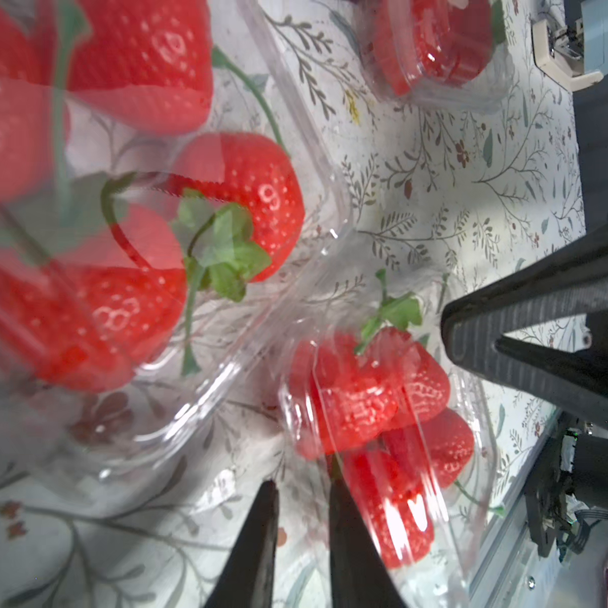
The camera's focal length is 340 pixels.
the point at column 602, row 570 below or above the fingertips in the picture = below
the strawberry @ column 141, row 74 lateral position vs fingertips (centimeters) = left: 3.5
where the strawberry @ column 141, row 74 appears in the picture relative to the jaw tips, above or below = above
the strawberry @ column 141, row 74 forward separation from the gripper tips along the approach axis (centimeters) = 2.4
